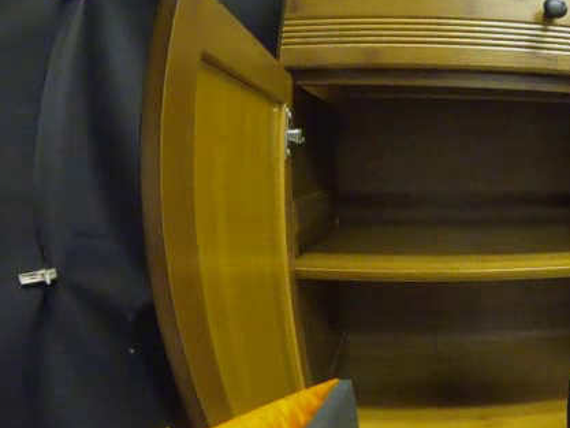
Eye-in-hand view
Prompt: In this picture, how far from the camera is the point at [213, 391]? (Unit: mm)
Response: 214

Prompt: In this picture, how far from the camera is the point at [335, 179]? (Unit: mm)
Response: 830

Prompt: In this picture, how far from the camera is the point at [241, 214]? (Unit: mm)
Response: 306

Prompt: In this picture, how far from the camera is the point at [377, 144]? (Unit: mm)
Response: 812

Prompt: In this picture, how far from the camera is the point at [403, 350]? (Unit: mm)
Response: 837

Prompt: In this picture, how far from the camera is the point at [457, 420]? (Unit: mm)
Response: 562

